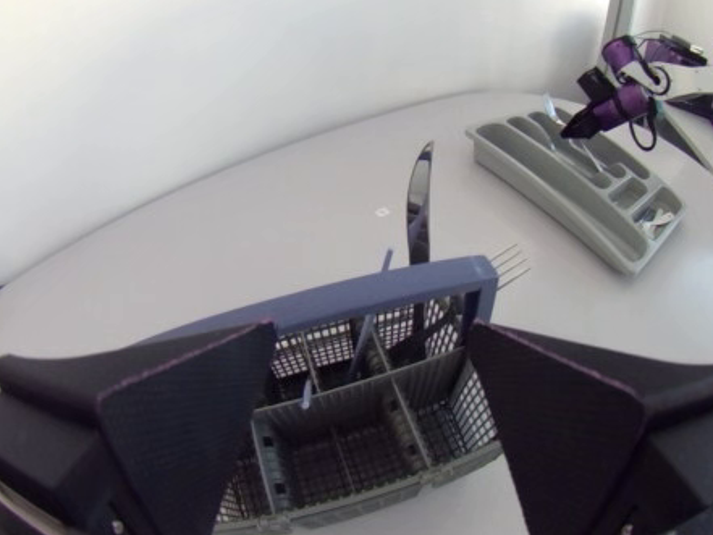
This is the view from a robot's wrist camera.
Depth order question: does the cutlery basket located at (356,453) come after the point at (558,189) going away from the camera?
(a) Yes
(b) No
b
